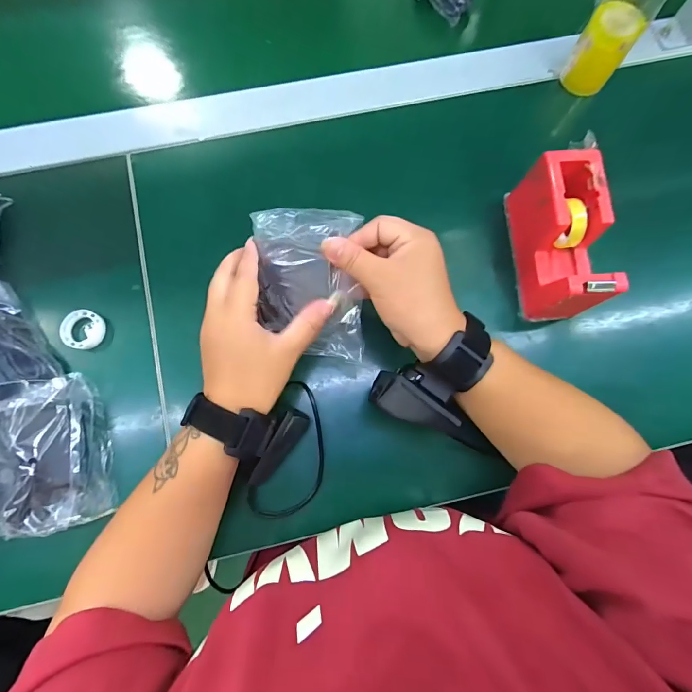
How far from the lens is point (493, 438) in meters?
0.324

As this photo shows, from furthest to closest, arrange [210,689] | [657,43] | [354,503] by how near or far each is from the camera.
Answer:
[657,43] → [354,503] → [210,689]

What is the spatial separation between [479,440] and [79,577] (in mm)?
309

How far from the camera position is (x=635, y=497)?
0.764ft

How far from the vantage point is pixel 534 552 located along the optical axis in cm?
23.0

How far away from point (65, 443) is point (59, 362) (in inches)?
3.18

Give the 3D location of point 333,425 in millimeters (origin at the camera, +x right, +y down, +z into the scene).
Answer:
(-12, 74, 362)

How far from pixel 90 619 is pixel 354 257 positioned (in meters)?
0.288

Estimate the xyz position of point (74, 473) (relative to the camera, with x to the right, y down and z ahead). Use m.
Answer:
(-0.219, 0.103, 0.314)

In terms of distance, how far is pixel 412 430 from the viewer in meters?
0.349

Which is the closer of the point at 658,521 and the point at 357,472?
the point at 658,521

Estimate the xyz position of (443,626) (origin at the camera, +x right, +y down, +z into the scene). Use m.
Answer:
(0.050, 0.145, 0.202)

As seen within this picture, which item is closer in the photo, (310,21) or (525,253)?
(525,253)

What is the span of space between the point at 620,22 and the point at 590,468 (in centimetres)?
42.3

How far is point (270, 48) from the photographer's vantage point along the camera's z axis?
54.0 centimetres

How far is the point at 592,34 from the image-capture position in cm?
38.4

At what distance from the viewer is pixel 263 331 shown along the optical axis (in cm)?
27.7

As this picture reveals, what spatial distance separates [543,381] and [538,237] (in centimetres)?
13.6

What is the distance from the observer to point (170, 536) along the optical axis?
27.8 cm

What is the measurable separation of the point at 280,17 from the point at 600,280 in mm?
527

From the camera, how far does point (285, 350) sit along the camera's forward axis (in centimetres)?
28.5

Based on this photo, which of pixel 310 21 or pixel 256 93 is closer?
pixel 256 93

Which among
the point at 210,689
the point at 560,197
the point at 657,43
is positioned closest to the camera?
the point at 210,689
